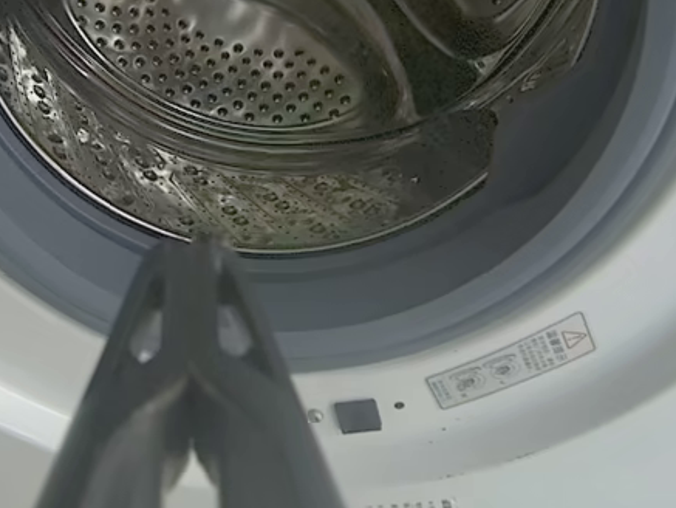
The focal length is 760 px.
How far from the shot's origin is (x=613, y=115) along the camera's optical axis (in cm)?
32.5

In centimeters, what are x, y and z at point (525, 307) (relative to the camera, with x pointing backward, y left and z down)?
(-37.9, -8.6, 2.5)

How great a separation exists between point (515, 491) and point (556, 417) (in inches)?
1.96

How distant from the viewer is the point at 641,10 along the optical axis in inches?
11.70

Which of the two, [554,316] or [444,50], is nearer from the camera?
[554,316]

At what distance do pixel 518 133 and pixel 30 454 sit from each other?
0.312m

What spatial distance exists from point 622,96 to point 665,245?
7.5 cm

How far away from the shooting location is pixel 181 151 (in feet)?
2.349

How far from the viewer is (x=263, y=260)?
0.433m

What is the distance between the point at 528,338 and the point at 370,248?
9.5cm

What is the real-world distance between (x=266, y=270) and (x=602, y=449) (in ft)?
0.628

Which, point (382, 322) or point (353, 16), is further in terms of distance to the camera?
point (353, 16)

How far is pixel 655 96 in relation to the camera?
0.312 metres

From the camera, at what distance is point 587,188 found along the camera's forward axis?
0.338 metres

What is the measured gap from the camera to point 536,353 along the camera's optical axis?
15.62 inches

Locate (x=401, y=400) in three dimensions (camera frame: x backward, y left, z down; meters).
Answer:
(-0.415, -0.032, 0.077)

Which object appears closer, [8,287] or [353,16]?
[8,287]

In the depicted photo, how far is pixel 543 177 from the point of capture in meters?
0.368

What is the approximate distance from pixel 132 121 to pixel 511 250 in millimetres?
454

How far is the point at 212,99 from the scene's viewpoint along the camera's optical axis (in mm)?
728

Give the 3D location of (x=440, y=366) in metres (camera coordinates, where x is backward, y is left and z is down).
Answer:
(-0.401, -0.050, 0.056)
